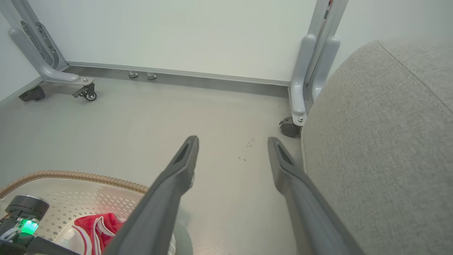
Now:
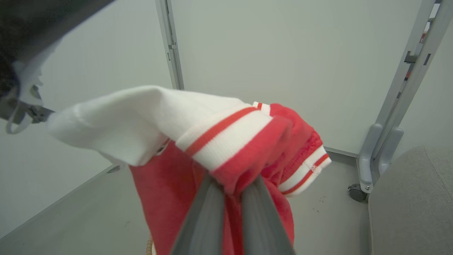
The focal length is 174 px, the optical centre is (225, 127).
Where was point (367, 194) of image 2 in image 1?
[300, 128]
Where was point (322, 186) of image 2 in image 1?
[251, 127]
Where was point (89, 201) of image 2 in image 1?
out of view
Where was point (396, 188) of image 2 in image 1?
[340, 112]
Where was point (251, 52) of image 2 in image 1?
out of view
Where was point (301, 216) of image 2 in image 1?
[224, 171]
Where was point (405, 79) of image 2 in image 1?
out of view
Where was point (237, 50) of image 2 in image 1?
out of view
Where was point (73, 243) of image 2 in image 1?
out of view
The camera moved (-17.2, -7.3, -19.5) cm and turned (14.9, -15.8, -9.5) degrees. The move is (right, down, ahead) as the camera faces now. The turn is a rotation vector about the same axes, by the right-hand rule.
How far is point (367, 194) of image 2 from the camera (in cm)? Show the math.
Same point in image 1: (300, 128)
Lens distortion: small
Without the rotation = (300, 128) rotated by (-14.9, 15.8, 9.5) degrees = (367, 200)
Parallax in y = 200 - 194 = 6 px, too small to triangulate
Depth ~ 59.2 cm
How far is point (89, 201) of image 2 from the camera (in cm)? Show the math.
Same point in image 1: out of view, so can't triangulate
Depth ~ 67.4 cm
